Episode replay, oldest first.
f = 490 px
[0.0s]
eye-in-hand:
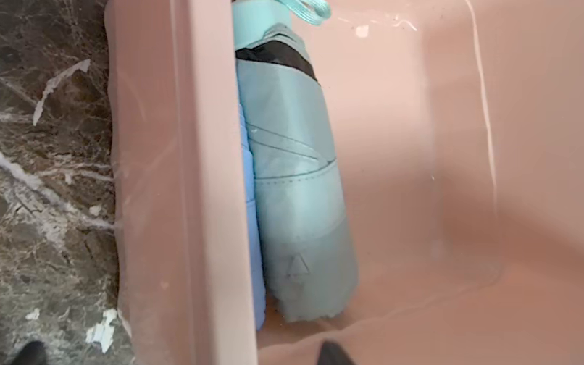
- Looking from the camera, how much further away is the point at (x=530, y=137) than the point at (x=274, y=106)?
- 9.5 centimeters
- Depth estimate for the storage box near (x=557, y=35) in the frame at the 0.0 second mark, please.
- 31.8 centimeters
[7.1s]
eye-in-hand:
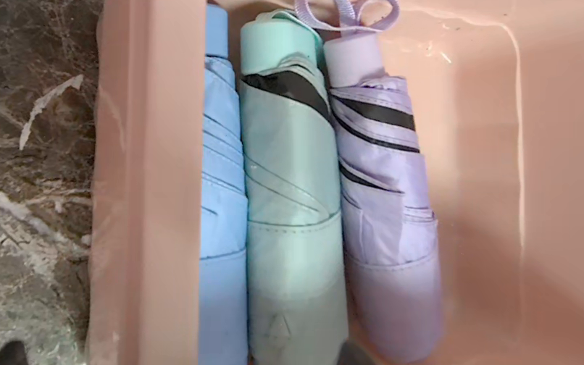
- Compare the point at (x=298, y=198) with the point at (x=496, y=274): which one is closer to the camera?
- the point at (x=298, y=198)
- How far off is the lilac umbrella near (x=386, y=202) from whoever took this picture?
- 25.7 centimeters
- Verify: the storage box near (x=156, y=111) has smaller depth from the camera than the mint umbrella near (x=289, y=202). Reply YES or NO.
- YES
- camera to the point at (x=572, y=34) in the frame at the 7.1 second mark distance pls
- 30.1 centimeters
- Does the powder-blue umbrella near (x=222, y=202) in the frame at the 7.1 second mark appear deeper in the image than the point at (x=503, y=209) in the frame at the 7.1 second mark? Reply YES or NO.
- NO
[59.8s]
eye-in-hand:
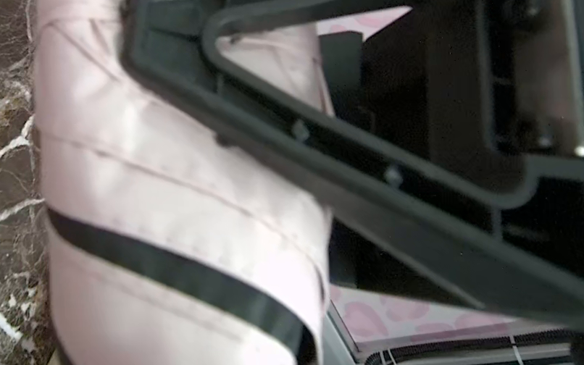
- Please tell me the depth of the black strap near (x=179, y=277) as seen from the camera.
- 7.4 centimeters
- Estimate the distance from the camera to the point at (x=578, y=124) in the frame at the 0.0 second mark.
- 31.8 centimeters
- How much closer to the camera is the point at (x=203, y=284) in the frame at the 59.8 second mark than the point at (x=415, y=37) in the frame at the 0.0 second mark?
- 29.4 centimeters
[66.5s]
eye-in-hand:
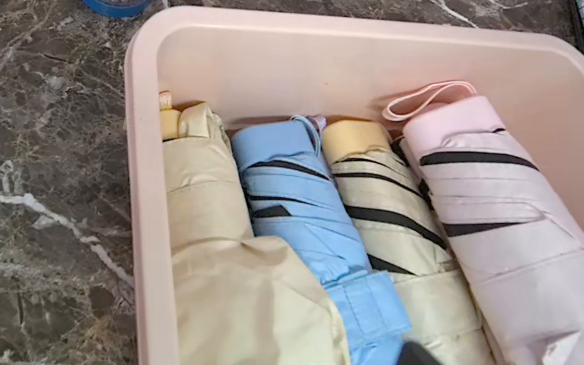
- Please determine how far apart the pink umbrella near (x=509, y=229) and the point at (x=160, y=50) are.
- 20.7 centimeters
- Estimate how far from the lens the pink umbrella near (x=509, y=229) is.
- 30.0 centimeters
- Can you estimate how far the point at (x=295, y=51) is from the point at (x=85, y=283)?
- 18.9 centimeters
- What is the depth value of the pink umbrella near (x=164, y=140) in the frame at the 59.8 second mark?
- 7.5 centimeters
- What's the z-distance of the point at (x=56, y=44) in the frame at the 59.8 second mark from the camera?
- 7.1 centimeters
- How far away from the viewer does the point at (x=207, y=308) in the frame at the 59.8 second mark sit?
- 7.5 centimeters
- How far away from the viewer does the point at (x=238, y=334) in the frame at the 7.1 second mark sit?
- 21.9 centimeters
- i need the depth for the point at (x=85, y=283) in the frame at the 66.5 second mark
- 30.4 centimeters
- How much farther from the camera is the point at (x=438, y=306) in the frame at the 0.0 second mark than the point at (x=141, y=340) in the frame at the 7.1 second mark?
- 23.6 centimeters
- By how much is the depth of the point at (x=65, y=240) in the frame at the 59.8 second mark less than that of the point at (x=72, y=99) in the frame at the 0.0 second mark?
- 15.5 centimeters
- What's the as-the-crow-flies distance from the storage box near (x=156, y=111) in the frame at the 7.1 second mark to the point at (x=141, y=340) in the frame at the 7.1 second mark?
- 3.8 centimeters
